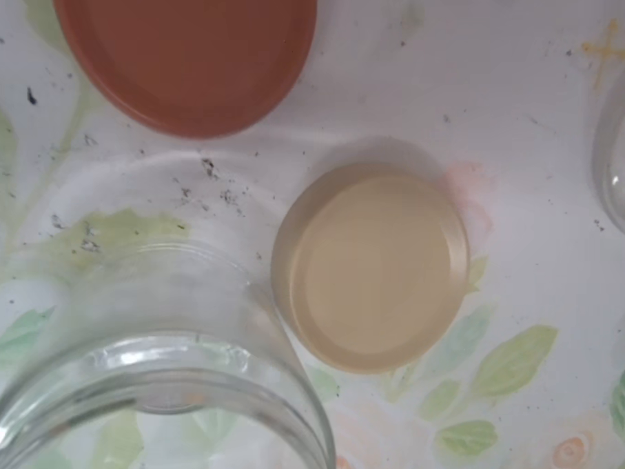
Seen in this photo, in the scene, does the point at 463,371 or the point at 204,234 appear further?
the point at 463,371

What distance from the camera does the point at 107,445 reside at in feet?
0.64

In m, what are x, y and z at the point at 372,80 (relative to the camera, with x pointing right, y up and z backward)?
(0.024, 0.057, -0.192)

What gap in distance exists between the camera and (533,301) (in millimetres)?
244

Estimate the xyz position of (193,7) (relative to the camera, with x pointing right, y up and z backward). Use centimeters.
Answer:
(-3.9, 6.8, -15.6)

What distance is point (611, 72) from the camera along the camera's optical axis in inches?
8.73

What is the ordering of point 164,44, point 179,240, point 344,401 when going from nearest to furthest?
point 164,44 < point 179,240 < point 344,401

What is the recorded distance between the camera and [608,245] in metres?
0.25

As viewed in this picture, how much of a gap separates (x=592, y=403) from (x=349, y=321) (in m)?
0.18

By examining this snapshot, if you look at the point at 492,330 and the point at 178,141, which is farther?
the point at 492,330

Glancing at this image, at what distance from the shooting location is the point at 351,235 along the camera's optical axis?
18.8 centimetres

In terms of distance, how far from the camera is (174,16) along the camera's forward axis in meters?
0.15

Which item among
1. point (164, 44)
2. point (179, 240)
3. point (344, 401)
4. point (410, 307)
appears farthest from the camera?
point (344, 401)

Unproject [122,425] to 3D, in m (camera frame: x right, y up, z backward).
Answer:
(-0.083, -0.078, -0.194)

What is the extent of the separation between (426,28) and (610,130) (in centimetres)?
10.5

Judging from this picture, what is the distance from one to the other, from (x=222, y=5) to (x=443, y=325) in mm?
151

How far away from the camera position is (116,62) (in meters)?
0.15

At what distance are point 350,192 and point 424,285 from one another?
0.06m

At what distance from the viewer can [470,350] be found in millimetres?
240

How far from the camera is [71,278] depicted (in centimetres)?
17.5

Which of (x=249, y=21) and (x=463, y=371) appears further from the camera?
(x=463, y=371)

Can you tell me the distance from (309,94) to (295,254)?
0.06 metres

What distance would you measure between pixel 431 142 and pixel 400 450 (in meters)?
0.15
